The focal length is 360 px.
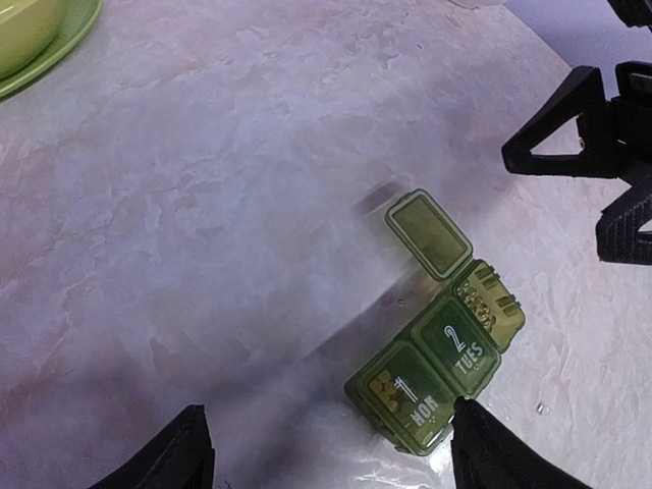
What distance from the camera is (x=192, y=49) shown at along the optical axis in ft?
0.633

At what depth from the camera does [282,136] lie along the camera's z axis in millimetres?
182

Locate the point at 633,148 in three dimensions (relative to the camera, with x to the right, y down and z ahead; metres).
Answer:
(0.165, -0.052, 0.140)

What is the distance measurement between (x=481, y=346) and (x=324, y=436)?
0.073 meters

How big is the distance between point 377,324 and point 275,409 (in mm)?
57

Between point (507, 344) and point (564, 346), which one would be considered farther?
point (564, 346)

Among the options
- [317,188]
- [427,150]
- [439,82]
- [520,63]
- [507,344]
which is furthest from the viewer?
[520,63]

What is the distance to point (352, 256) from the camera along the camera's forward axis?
6.47 inches

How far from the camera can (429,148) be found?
0.208 meters

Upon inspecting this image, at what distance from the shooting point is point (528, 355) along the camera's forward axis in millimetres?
169

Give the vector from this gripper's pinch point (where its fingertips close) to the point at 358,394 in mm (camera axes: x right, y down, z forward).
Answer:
(10, 2, 25)

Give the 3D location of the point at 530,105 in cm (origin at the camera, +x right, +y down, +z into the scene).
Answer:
(18.3, -12.6, 27.3)

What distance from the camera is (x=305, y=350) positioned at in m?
0.142

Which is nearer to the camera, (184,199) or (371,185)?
(184,199)

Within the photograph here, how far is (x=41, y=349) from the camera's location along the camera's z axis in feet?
0.362

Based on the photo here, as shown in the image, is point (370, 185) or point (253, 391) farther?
point (370, 185)

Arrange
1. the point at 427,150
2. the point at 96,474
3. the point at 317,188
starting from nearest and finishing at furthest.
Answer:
the point at 96,474, the point at 317,188, the point at 427,150

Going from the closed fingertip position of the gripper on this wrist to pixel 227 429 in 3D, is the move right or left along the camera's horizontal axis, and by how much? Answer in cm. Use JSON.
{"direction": "left", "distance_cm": 3.9}

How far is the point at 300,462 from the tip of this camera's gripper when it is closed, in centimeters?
4.6

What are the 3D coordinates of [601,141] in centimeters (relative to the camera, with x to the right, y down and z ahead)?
(14.7, -5.6, 14.8)

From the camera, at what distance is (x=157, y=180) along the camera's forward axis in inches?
6.03

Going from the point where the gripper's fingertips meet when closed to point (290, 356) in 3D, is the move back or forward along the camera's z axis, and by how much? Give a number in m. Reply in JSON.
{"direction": "forward", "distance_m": 0.045}

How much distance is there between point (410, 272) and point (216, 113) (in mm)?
129

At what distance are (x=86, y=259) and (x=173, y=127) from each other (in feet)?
0.261

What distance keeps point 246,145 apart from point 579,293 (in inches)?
8.91

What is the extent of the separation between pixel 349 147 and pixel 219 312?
110 mm

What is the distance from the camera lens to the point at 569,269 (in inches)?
8.05
